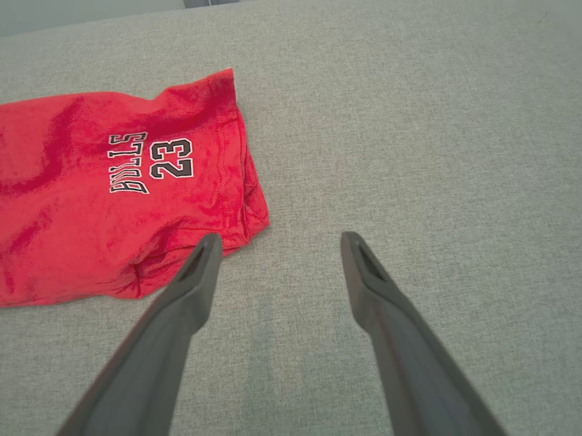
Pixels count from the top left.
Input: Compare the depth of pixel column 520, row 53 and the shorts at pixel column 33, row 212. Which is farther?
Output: pixel column 520, row 53
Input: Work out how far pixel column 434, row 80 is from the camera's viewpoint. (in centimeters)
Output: 28.1 cm
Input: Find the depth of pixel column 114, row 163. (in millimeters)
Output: 217 mm
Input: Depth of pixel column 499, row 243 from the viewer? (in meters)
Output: 0.227 m
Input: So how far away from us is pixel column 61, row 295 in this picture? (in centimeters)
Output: 17.9 cm
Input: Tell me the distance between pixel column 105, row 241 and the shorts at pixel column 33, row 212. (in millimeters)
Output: 60 mm
